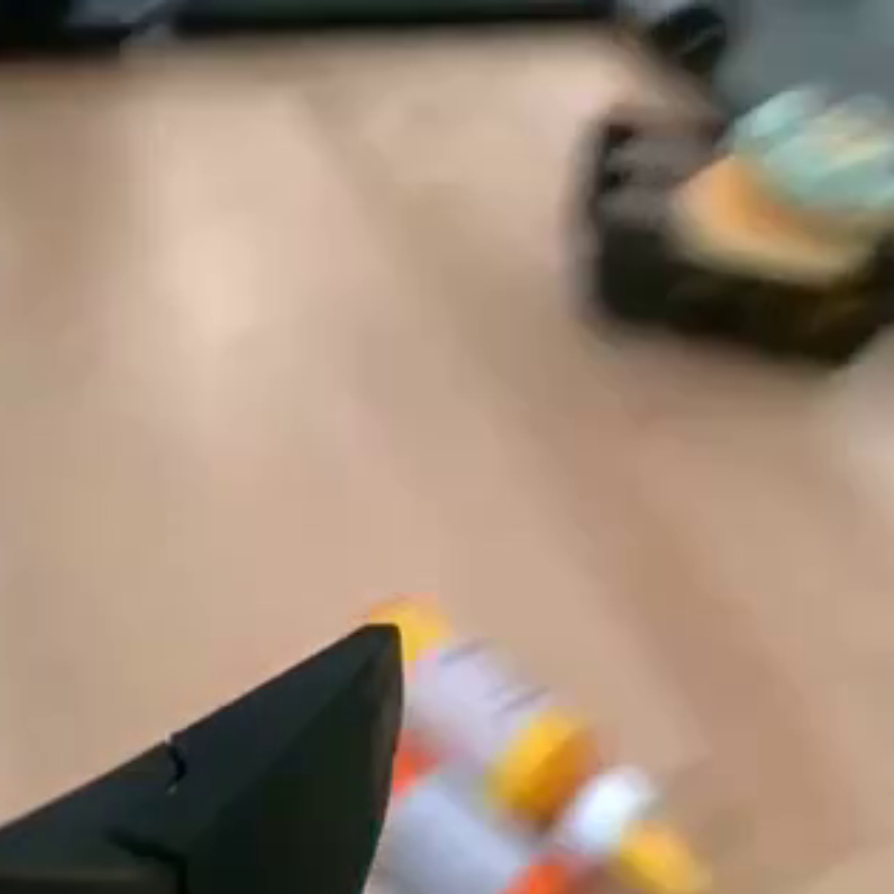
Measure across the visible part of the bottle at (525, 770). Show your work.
Actual size ≈ 3.3 cm
Edges: (497, 804), (571, 715)
Size in pixels = √((571 - 497)² + (804 - 715)²) = 116 px
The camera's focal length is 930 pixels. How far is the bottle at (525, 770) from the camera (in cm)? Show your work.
Distance from the camera = focal length × actual size / size in pixels = 930 × 3.3 / 116 = 26.5 cm
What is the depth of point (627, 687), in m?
0.31
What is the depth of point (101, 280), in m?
0.39
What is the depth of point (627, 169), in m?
0.44
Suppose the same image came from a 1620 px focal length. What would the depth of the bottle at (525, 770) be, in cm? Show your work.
Distance from the camera = focal length × actual size / size in pixels = 1620 × 3.3 / 116 = 46.1 cm
